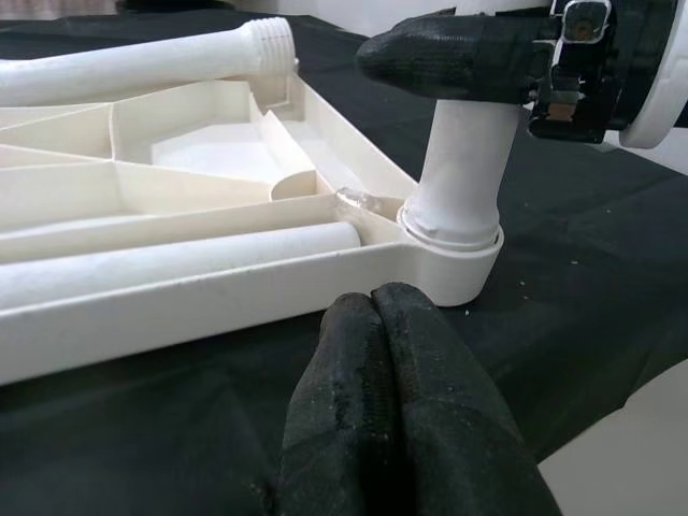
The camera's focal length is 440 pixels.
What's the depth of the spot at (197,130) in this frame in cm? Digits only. 34.7
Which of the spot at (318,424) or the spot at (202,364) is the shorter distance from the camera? spot at (318,424)
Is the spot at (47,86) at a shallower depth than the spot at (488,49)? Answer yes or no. no
